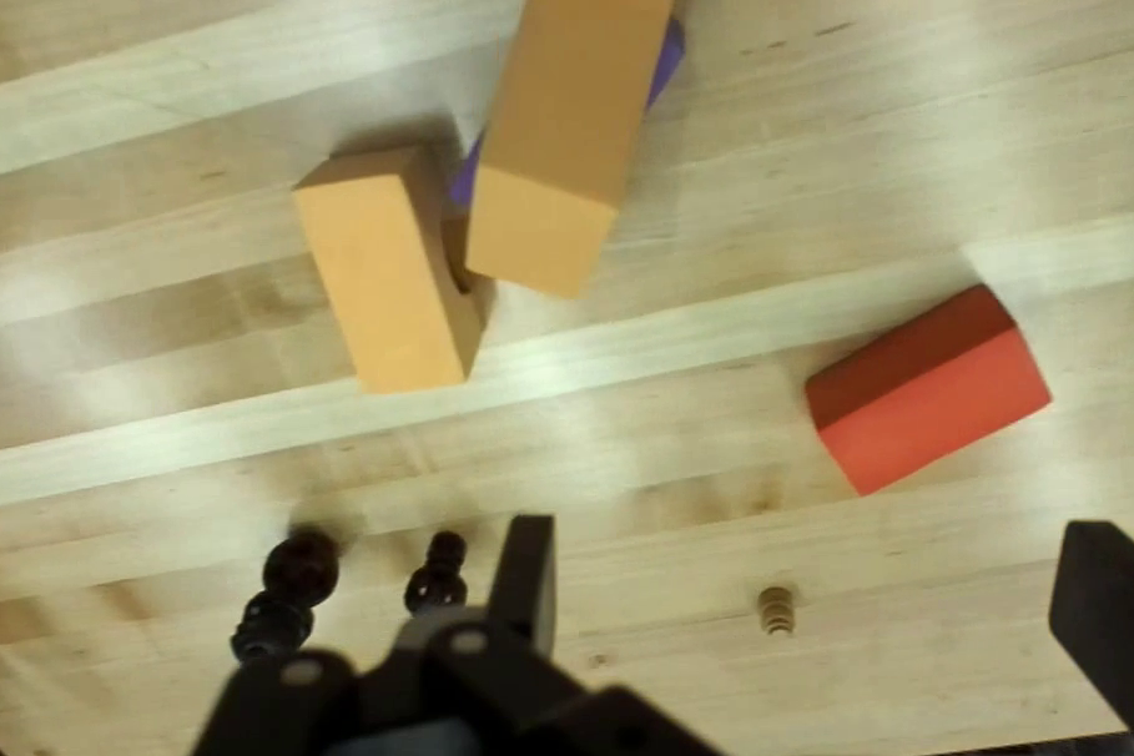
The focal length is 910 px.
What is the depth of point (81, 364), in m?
0.37
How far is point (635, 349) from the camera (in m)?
0.36
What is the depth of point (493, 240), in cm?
25.5
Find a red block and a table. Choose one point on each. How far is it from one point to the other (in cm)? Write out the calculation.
Red block: at (930, 393), depth ≈ 31.7 cm
Table: at (91, 349), depth ≈ 36.4 cm
Difference in the image plane ≈ 31.9 cm
Depth difference = 36.4 - 31.7 = 4.7 cm
Total distance = √(difference in the image plane² + depth difference²) = √(31.9² + 4.7²) = 32.2 cm
